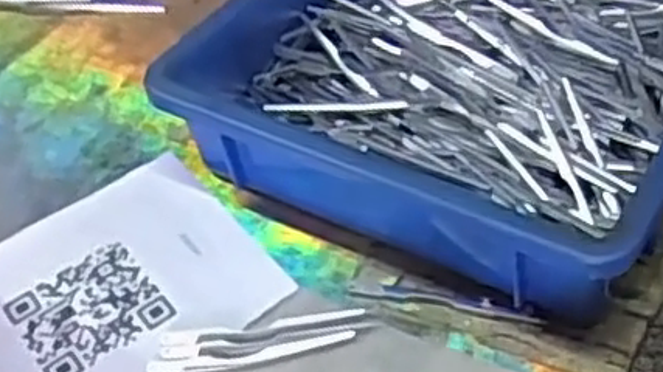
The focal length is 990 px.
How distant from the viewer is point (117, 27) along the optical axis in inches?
28.22

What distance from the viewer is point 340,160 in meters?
0.506

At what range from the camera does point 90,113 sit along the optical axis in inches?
25.83

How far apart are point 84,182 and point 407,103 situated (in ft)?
0.653

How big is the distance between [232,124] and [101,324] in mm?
123

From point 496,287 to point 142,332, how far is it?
18.3cm

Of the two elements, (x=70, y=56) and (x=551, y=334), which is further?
(x=70, y=56)

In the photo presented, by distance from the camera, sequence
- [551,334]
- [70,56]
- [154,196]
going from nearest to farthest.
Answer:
1. [551,334]
2. [154,196]
3. [70,56]

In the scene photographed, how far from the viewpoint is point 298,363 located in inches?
19.81

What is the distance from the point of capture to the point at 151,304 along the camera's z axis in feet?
1.772

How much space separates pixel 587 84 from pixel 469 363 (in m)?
0.183

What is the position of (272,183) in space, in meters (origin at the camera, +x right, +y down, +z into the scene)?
(-0.032, -0.002, 0.570)

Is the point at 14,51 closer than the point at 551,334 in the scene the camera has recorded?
No

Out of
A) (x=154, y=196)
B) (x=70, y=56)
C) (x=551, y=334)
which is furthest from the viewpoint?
(x=70, y=56)

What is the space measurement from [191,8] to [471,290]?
32.8 cm

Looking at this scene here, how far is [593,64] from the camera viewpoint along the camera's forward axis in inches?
22.50

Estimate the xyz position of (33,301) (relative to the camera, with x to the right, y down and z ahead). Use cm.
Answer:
(-15.5, 6.0, 55.1)

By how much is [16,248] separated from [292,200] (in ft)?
0.501

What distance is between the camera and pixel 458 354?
49.2cm

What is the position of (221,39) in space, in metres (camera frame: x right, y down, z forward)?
(-0.063, -0.086, 0.590)

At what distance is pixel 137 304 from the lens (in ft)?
1.771

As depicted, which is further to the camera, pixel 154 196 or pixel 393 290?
pixel 154 196

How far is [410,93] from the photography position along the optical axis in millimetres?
570
